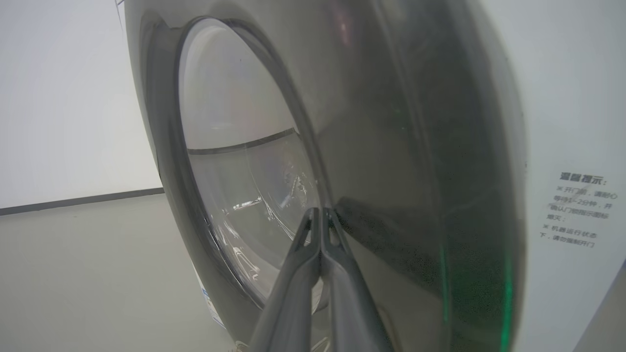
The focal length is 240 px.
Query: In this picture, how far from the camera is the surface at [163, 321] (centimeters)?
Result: Approximately 65.7cm
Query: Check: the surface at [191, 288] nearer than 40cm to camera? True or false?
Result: False
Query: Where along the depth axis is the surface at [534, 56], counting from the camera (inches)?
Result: Approximately 4.7in
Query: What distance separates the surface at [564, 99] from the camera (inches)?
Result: Approximately 4.6in
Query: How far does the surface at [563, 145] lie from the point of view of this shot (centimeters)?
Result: Approximately 12.5cm
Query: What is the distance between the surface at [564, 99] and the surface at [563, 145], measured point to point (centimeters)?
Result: Approximately 2.4cm
